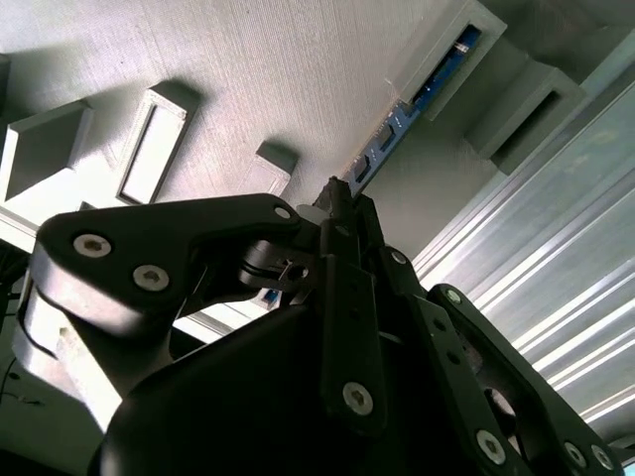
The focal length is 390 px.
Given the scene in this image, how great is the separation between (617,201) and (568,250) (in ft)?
0.10

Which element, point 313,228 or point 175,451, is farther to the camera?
point 313,228

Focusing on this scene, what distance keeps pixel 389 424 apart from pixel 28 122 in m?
0.15

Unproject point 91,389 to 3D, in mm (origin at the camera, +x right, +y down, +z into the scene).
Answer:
(-39, 27, 67)

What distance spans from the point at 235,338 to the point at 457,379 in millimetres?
46

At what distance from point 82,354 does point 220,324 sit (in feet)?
0.56

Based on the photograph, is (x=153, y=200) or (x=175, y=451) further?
(x=153, y=200)

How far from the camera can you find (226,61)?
151mm

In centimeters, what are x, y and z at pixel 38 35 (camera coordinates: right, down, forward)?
(-10.8, -7.8, 15.1)

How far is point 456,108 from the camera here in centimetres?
15.4

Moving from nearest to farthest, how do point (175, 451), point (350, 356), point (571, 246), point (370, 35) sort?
point (175, 451), point (350, 356), point (370, 35), point (571, 246)

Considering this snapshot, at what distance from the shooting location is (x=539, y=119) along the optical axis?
0.13m

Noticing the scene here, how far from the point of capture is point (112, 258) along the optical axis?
0.243 feet

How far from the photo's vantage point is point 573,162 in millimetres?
167

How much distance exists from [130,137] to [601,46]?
18.2cm

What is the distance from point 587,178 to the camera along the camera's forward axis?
0.17m

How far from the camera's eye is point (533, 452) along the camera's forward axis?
0.09m

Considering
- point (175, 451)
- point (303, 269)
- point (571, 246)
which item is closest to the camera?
point (175, 451)

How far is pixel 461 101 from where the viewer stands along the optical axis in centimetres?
15.2

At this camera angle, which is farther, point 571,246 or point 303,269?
point 571,246

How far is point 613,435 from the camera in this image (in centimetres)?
25.7

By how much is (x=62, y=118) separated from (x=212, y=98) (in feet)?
0.19

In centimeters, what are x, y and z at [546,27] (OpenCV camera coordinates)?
(8.2, -7.4, 13.8)
